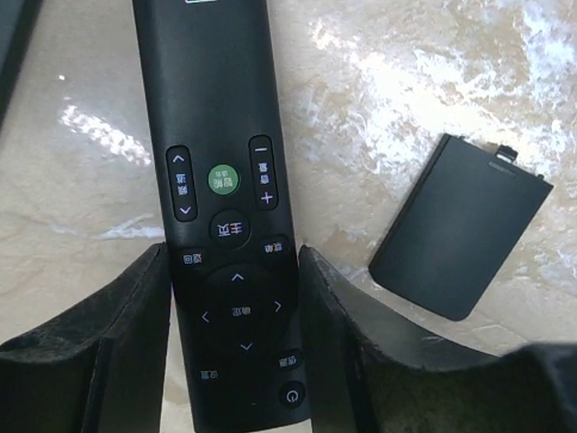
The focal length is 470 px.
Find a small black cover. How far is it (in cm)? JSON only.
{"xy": [471, 205], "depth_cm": 15.3}
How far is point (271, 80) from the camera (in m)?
0.138
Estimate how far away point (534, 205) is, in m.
0.151
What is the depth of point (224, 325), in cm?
14.0
